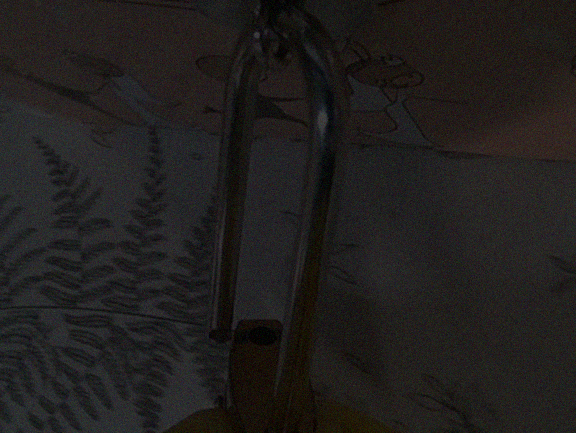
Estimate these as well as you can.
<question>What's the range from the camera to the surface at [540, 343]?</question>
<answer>95mm.</answer>
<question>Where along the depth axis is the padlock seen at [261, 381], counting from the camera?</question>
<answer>89mm.</answer>
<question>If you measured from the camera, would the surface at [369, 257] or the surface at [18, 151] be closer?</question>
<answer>The surface at [369, 257].</answer>
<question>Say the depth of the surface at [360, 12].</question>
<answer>69mm.</answer>
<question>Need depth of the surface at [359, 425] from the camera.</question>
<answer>83mm.</answer>
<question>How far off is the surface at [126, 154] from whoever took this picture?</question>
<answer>147mm.</answer>
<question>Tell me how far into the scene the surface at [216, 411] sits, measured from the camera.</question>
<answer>89mm.</answer>
